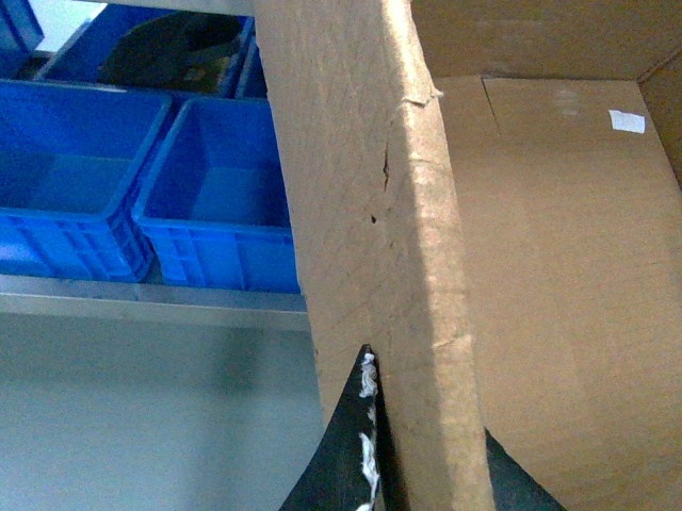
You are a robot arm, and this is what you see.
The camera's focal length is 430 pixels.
lens-to-spot at pixel [449, 378] distance - 58 mm
lens-to-spot at pixel [343, 429] distance - 71 mm
lens-to-spot at pixel [630, 388] distance - 271 mm
lens-to-spot at pixel [649, 494] distance - 252 mm
